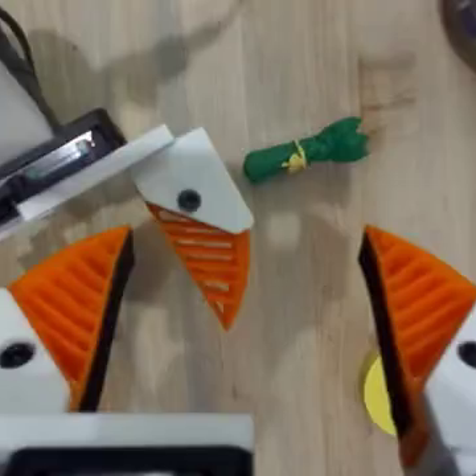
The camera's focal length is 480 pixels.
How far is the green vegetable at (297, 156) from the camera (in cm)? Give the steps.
Actual size ~ 9.9 cm
Edges: (245, 174), (365, 134)
Size in pixels = sqrt((365 - 245)**2 + (174 - 134)**2) = 126 px
Distance from the camera = focal length * actual size / size in pixels = 480 * 9.9 / 126 = 37.7 cm
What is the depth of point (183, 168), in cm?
22.1
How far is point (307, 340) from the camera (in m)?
0.415
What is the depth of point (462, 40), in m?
0.388
